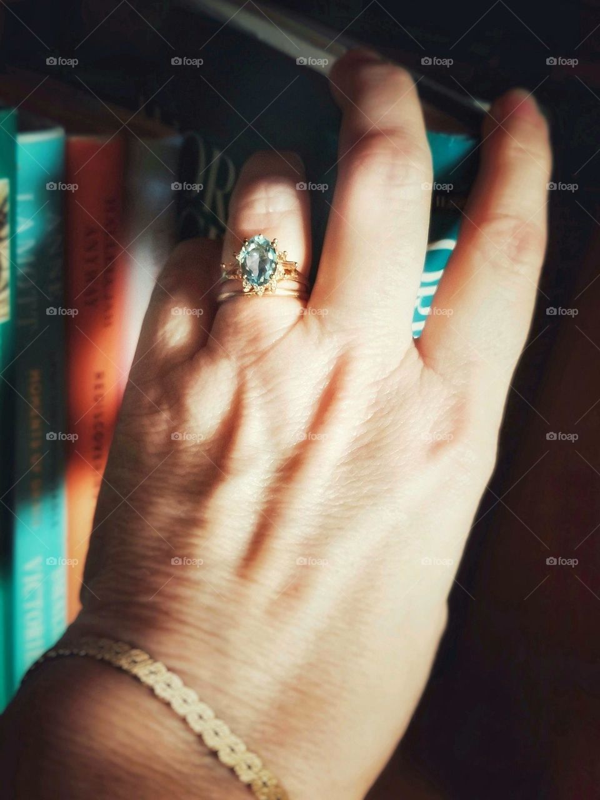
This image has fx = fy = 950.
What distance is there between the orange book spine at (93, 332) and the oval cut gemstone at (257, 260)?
0.051 m
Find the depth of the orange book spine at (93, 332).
0.260 m
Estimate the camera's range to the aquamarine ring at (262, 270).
0.246 m
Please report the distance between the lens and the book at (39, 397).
0.259 m
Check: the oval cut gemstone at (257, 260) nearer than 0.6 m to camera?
Yes
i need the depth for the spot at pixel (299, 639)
0.242 m
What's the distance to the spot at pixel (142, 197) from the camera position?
0.246 m
